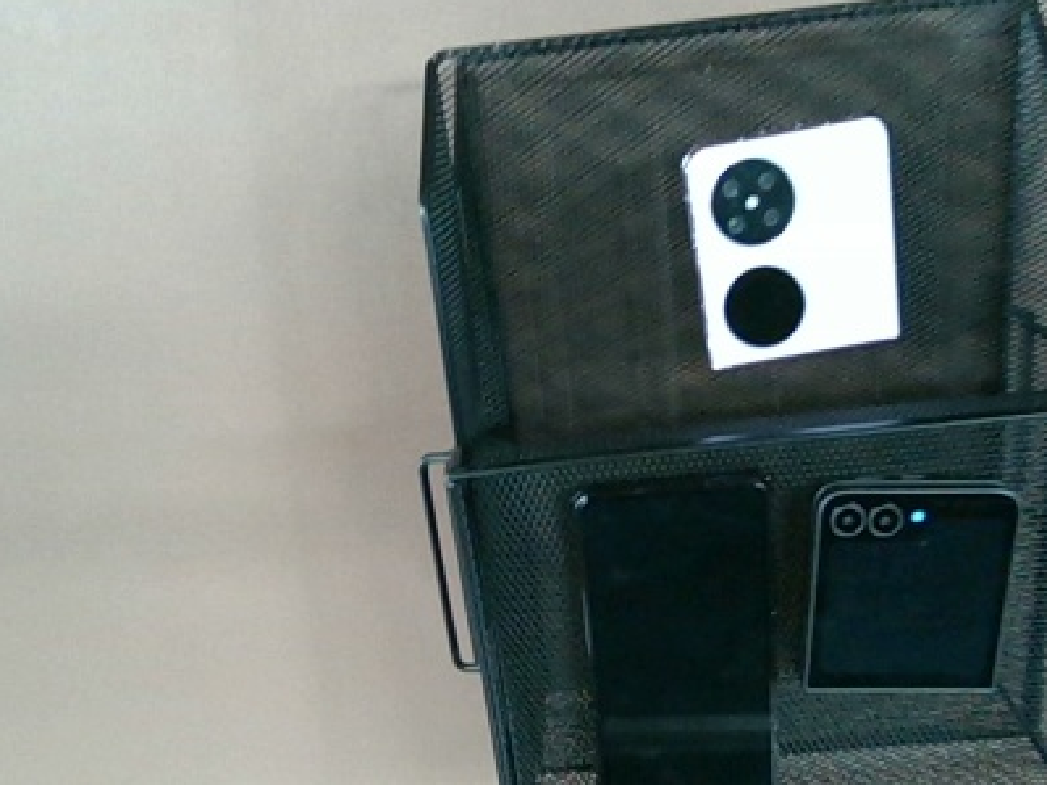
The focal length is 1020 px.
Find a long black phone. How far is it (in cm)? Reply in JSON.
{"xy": [673, 657], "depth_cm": 39.3}
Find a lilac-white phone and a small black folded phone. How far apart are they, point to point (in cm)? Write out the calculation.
Lilac-white phone: at (791, 245), depth: about 38.3 cm
Small black folded phone: at (906, 586), depth: about 37.2 cm
Difference across the image: about 13.4 cm
Depth difference = 38.3 - 37.2 = 1.1 cm
Straight-line distance = sqrt(difference across the image^2 + depth difference^2) = sqrt(13.4^2 + 1.1^2) = 13.4 cm
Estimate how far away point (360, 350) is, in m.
0.488
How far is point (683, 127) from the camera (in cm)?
44.7
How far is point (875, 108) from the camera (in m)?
0.441
